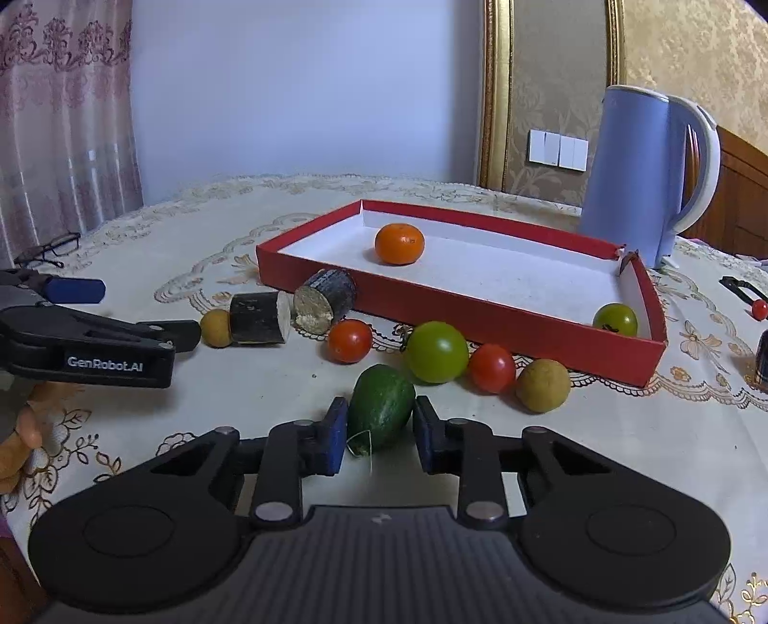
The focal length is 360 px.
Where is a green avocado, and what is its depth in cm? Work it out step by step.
Pixel: (382, 397)
Opposite edges: (365, 454), (392, 367)
Size in pixels = √((392 − 365)² + (454 − 367)²) = 91 px
True size ≈ 3.7 cm
Distance = focal length × true size / size in pixels = 360 × 3.7 / 91 = 14.6 cm
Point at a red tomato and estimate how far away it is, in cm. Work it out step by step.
Pixel: (492, 367)
Opposite edges: (475, 384), (508, 351)
Size in pixels = √((508 − 475)² + (384 − 351)²) = 47 px
True size ≈ 2.5 cm
Distance = focal length × true size / size in pixels = 360 × 2.5 / 47 = 19.1 cm
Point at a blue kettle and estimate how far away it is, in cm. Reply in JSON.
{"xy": [633, 198], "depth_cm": 34.2}
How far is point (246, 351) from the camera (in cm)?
22.2
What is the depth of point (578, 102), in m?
0.721
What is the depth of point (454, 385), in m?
0.198
